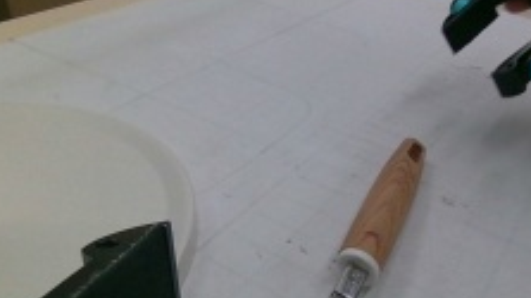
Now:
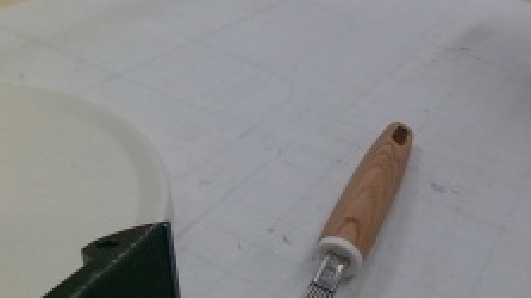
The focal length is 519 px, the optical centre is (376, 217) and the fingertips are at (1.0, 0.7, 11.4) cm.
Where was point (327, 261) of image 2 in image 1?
[348, 271]
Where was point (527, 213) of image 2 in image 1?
out of view
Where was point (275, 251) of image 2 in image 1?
[293, 261]
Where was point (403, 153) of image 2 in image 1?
[417, 169]
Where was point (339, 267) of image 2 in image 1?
[359, 278]
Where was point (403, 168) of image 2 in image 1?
[417, 183]
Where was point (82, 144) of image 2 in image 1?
[113, 160]
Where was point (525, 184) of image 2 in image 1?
out of view
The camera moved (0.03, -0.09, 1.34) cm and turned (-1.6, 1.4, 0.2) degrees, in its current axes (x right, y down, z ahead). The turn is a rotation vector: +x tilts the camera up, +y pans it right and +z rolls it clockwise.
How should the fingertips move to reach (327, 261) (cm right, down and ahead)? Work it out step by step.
Match in image 1: (348, 271)
Lens distortion: small
Without the rotation = (348, 271) rotated by (1.6, -1.4, -0.2) degrees = (336, 257)
Disparity in x = 336 − 327 = 9 px, too small to triangulate
Depth ≈ 20.7 cm
Right of the camera = (x − centre x) × depth ÷ focal length = (327 − 376) × 20.7 ÷ 519 = -2.0 cm
Down from the camera = (y − centre y) × depth ÷ focal length = (261 − 217) × 20.7 ÷ 519 = 1.8 cm
Offset = (right, down, depth) − fingertips = (-2.0, 1.8, 20.7) − (1.0, 0.7, 11.4) = (-3.0, 1.1, 9.3) cm
Would the fingertips close on that exact spot? no
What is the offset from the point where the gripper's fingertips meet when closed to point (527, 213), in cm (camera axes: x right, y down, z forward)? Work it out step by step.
Match in image 1: out of view, so can't triangulate
Depth ≈ 28.2 cm
Right of the camera = (x − centre x) × depth ÷ focal length = (527 − 376) × 28.2 ÷ 519 = 8.2 cm
Down from the camera = (y − centre y) × depth ÷ focal length = (213 − 217) × 28.2 ÷ 519 = -0.2 cm
Offset = (right, down, depth) − fingertips = (8.2, -0.2, 28.2) − (1.0, 0.7, 11.4) = (7.2, -0.9, 16.8) cm
Would the fingertips close on that exact spot? no
